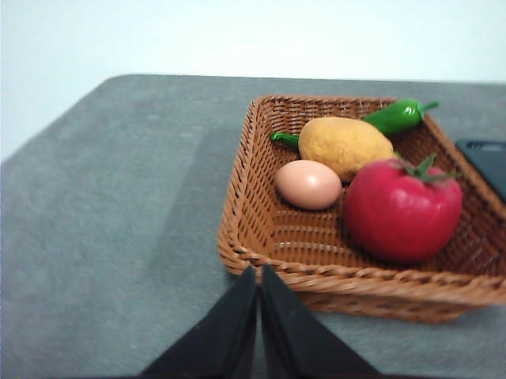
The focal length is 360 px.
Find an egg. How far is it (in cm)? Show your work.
Location: (308, 185)
Endpoints: (276, 175), (339, 194)
Size in the image = √((339 − 276)² + (194 − 175)²) = 66 px
Actual size ≈ 5.8 cm
Depth = focal length × actual size ÷ size in the image = 360 × 5.8 ÷ 66 = 31.6 cm
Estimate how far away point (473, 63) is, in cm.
69.6
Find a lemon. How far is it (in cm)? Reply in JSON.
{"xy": [343, 144], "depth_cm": 33.6}
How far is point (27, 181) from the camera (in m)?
0.37
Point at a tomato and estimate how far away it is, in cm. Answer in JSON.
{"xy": [403, 208], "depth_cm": 23.6}
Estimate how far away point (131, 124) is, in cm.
50.3
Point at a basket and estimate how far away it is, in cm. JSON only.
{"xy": [306, 245], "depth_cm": 29.2}
